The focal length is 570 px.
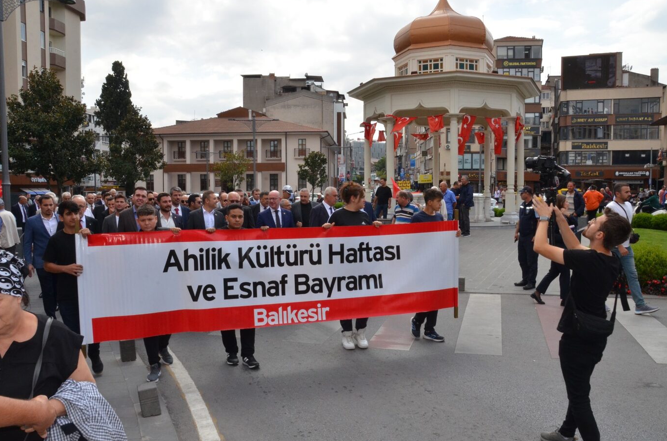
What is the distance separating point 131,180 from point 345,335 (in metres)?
45.9

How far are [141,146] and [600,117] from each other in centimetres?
5559

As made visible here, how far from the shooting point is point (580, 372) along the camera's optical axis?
4.00 meters

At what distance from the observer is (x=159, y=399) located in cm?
535

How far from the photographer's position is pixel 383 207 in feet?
70.1

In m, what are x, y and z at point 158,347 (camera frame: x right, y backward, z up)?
(-1.88, -6.13, -1.36)

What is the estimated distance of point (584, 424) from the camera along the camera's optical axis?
3921mm

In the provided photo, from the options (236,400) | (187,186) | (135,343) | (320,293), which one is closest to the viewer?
(236,400)

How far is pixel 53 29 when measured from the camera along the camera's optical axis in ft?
145

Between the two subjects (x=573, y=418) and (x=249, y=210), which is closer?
(x=573, y=418)

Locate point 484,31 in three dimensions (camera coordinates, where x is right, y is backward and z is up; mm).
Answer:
(7744, -29347, 9726)

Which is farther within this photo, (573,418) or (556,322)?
(556,322)

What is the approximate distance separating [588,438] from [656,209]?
26.6m

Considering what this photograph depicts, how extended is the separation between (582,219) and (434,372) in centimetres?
1508

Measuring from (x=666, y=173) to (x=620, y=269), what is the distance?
55804mm

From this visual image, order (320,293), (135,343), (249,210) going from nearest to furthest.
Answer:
1. (320,293)
2. (135,343)
3. (249,210)

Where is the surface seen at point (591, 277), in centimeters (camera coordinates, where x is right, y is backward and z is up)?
(177, -392, -39)

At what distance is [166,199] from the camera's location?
9.28 metres

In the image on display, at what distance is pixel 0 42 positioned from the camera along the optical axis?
12456 millimetres

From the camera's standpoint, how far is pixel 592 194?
1863 centimetres

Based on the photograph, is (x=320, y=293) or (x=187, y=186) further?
(x=187, y=186)

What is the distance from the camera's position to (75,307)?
5.91 metres

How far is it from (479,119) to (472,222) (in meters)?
6.53
